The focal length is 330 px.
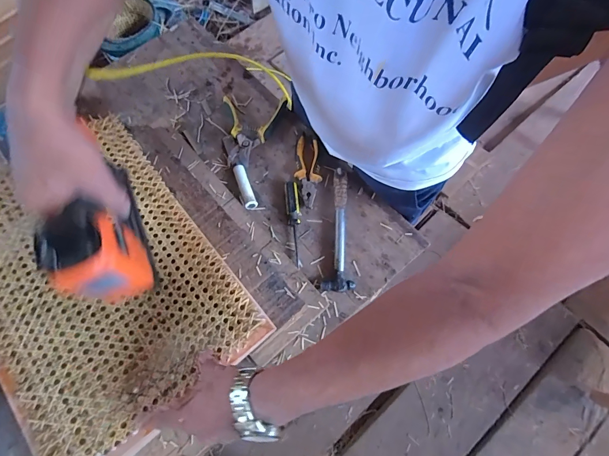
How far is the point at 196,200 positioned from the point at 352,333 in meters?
0.38

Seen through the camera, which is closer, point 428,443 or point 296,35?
point 296,35

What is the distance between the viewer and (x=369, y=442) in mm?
1123

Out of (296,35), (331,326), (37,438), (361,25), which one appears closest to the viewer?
(361,25)

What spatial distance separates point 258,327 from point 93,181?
0.887 feet

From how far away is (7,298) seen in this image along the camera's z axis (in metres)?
0.46

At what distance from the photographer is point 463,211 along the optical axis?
1.38 m

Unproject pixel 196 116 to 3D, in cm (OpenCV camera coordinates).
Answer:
(-23.8, -24.7, 73.6)

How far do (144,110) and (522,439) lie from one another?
1.46 metres

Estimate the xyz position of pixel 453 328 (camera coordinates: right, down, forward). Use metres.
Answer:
(0.112, 0.076, 0.250)

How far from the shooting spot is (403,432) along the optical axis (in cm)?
114.0

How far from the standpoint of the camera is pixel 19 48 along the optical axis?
0.917 feet

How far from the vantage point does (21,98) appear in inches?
11.08

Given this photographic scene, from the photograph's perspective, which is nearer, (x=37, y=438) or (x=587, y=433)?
(x=37, y=438)

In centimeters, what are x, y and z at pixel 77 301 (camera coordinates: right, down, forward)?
(-31.9, 10.4, 46.7)

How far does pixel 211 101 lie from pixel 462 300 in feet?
2.25

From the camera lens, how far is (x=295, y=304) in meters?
0.51

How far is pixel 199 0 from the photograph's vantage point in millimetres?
2082

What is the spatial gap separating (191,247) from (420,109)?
37.9 cm

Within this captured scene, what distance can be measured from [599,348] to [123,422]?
1.48 m

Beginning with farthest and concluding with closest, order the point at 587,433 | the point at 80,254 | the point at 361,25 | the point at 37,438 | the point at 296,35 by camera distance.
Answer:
the point at 587,433 > the point at 37,438 > the point at 296,35 > the point at 80,254 > the point at 361,25

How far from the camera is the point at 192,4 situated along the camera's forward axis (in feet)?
6.79

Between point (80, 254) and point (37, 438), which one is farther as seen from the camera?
point (37, 438)
